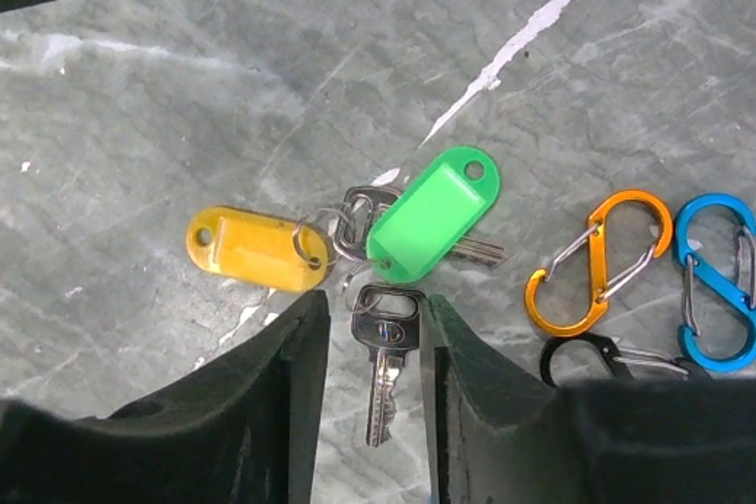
Going by the picture, should the yellow tag at pixel (246, 245) be shifted left or right to make it less off-centre?

right

Were the orange carabiner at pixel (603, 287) exchanged with an item placed at the very middle of the picture, in which direction, left or right, would the item be carried?

right

Imagine arms parked at each side of the frame. Which arm, right or left, would need to stretch less to reach the orange carabiner?

right

Ignoring the half of the frame that the yellow tag at pixel (246, 245) is in, which half remains to look at, right or left?

right

